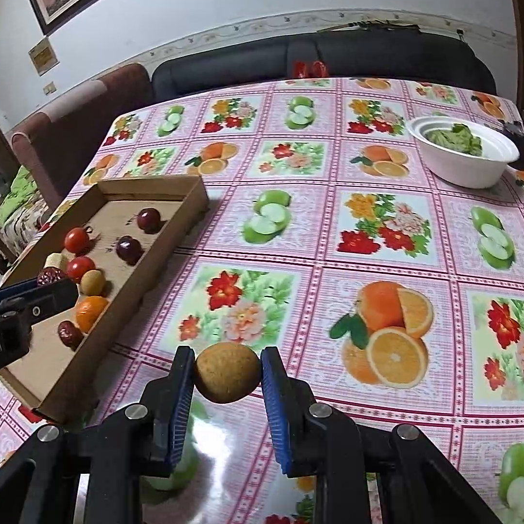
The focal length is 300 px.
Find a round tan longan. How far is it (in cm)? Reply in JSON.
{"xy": [227, 373], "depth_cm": 10.9}
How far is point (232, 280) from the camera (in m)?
0.266
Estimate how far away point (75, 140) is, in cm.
125.1
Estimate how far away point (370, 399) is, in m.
0.165
